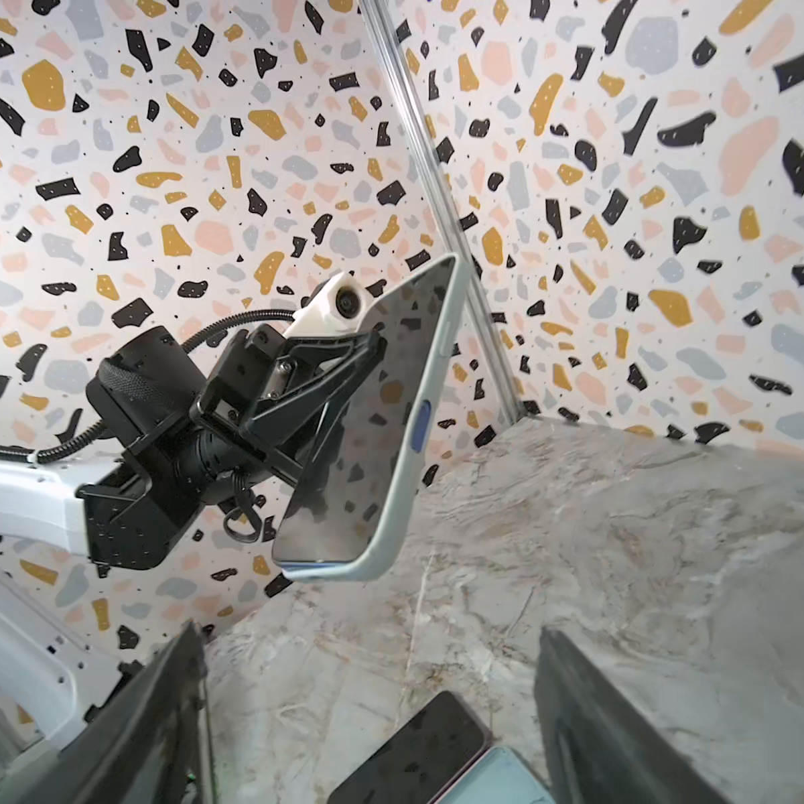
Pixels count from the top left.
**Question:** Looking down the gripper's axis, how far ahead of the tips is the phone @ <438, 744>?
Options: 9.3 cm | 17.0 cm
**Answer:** 17.0 cm

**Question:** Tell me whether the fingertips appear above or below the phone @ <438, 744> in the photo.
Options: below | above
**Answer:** above

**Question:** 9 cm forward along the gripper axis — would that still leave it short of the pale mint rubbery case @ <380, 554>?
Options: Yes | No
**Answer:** No

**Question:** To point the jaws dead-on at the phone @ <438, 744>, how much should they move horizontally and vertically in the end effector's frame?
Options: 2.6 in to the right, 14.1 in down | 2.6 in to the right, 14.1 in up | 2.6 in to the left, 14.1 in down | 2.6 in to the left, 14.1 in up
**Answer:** 2.6 in to the right, 14.1 in down

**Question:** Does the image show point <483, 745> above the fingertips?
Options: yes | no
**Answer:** no

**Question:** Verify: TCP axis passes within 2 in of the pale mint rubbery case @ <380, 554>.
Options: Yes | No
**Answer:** Yes

